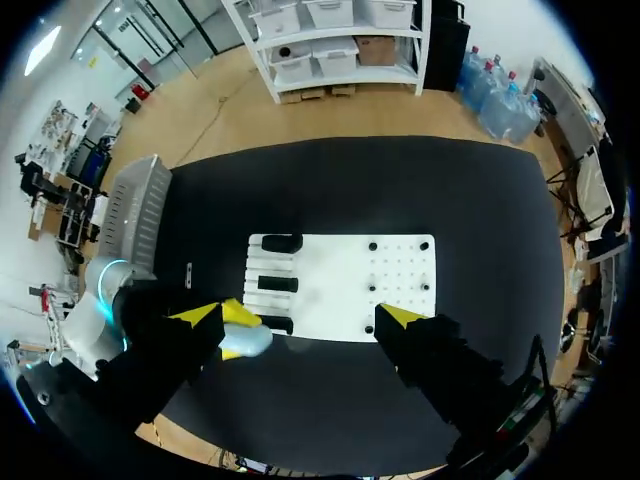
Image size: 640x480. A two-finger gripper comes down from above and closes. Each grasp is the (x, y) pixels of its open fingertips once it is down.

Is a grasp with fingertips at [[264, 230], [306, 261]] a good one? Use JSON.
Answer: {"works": true}

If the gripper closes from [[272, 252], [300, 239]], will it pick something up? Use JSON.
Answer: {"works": false, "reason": "too_narrow"}

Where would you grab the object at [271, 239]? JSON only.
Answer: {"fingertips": [[283, 261], [287, 230]]}

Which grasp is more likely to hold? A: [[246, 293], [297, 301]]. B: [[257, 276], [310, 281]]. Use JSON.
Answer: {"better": "B", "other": "slips"}

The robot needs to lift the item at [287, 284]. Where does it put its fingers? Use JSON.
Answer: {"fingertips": [[281, 297], [282, 270]]}

